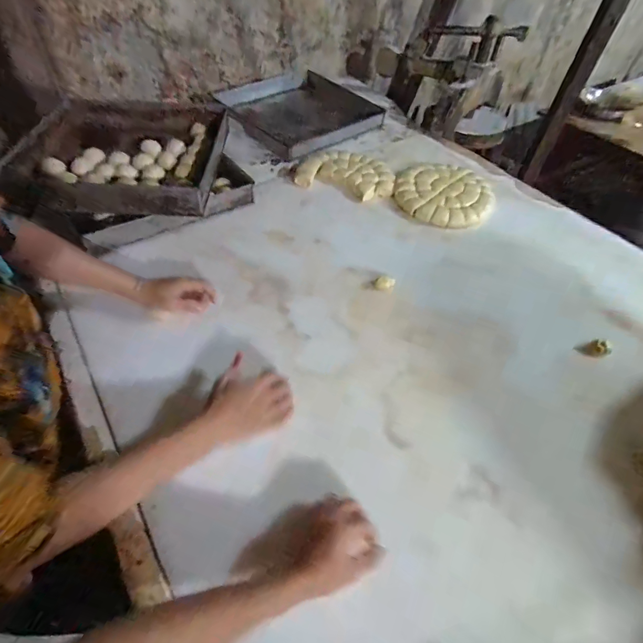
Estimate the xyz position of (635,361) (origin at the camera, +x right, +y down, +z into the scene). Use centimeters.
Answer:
(53.9, 6.9, 65.8)

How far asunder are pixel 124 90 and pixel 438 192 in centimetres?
134.6

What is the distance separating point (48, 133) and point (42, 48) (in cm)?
69.0

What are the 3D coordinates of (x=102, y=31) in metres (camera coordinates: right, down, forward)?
(-0.799, -1.057, 1.398)

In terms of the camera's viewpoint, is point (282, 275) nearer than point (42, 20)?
Yes

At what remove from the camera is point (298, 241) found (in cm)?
88.5

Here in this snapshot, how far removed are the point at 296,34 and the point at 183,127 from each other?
0.995m

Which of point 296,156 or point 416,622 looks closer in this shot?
point 416,622

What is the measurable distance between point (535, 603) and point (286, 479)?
33.5cm

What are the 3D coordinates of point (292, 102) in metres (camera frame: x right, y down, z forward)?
(-0.106, -0.793, 1.389)

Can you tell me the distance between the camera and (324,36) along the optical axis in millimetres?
1731

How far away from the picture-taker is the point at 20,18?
1.228 meters

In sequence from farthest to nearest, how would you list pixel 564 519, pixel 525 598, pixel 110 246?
pixel 110 246 > pixel 564 519 > pixel 525 598

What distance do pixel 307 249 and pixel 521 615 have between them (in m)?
0.712

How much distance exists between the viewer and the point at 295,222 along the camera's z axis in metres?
0.922

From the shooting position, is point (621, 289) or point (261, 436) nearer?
point (261, 436)

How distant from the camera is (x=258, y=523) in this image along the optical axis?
1.741ft

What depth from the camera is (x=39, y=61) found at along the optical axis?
52.42 inches

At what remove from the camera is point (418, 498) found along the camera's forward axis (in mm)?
556

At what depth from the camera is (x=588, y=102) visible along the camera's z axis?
6.340ft

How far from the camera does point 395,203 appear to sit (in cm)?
100.8

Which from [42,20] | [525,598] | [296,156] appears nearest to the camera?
[525,598]

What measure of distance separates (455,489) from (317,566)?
0.763 feet
